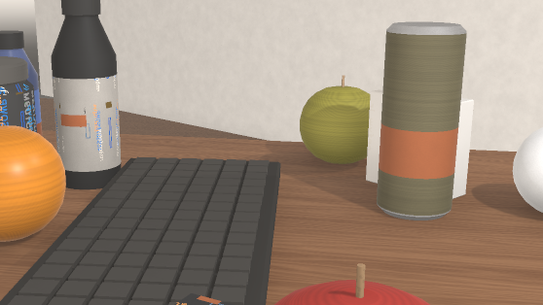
> Distance of the spot at pixel <102, 91> from the lens?
[a] 22 inches [b] 30 inches [c] 11 inches [d] 15 inches
a
> Compute the norm of the vector from the bottle seen at <86, 96> to the can seen at <420, 118>.
[a] 10 inches [b] 66 inches [c] 35 inches [d] 19 inches
a
> Could you estimate how far the bottle seen at <86, 96> is from the camera?
[a] 21 inches [b] 44 inches
a
